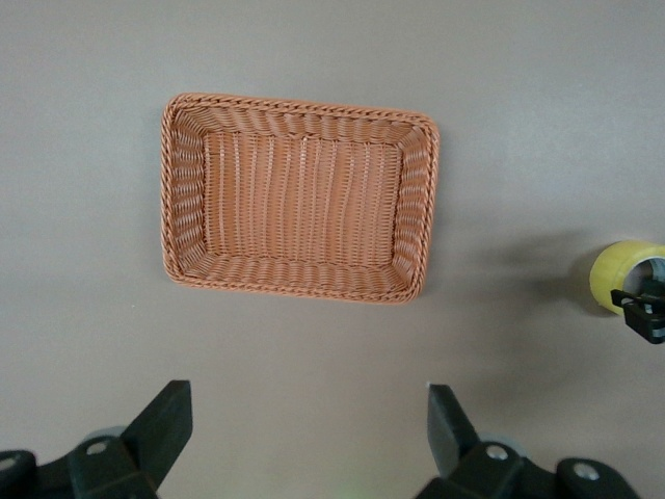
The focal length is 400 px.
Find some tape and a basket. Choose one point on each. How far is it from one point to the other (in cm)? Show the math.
Tape: pixel (629, 262), depth ≈ 53.6 cm
Basket: pixel (296, 198), depth ≈ 56.3 cm
Offset across the image ≈ 45.7 cm
Depth offset = 56.3 − 53.6 = 2.7 cm
Distance = √(offset across the image² + depth offset²) = √(45.7² + 2.7²) = 45.8 cm
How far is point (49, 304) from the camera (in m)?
0.59
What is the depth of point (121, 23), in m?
0.52
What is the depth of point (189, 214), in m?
0.55
